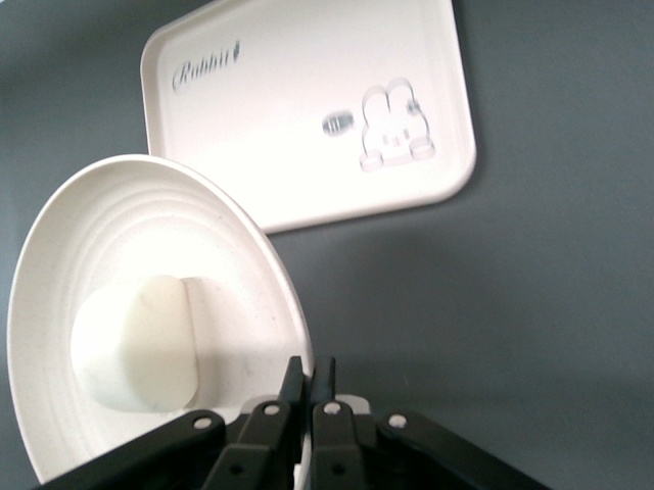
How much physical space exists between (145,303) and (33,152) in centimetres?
43.8

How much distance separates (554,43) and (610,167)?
0.298 feet

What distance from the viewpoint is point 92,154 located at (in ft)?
1.425

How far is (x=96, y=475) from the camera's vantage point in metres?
0.092

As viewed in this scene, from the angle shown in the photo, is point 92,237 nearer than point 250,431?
No

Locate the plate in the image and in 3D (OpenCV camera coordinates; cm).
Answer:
[123,225], at (-10.5, -1.1, 20.0)

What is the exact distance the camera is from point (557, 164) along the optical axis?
25.9 cm

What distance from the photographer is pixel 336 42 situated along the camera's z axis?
319mm

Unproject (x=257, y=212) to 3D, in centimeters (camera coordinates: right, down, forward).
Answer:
(-6.4, -3.0, 34.7)

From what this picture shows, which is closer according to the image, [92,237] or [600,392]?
[92,237]

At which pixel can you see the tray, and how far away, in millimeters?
(296,112), 332 millimeters

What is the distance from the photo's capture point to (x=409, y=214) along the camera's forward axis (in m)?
0.298

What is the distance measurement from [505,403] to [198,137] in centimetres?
34.0

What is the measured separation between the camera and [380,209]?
30.5cm

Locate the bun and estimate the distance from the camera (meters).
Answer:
[133, 342], 0.162 meters

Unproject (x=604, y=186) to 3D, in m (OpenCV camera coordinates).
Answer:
(0.175, -0.038, 0.249)

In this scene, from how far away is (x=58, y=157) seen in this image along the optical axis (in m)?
0.457

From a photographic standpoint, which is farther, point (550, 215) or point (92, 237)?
point (550, 215)

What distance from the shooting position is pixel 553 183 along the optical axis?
260mm

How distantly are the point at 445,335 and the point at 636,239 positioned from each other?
0.134 m
